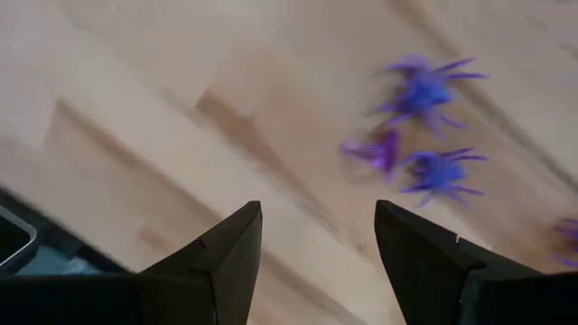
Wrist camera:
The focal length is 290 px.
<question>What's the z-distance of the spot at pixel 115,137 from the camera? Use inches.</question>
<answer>5.8 in</answer>
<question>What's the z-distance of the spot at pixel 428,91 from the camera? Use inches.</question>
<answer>4.3 in</answer>
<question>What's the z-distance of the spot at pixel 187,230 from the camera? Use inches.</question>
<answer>6.7 in</answer>
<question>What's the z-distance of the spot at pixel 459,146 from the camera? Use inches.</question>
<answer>4.6 in</answer>
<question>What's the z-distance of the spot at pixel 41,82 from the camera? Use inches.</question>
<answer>5.5 in</answer>
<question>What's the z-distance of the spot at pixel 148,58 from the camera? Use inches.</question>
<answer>4.9 in</answer>
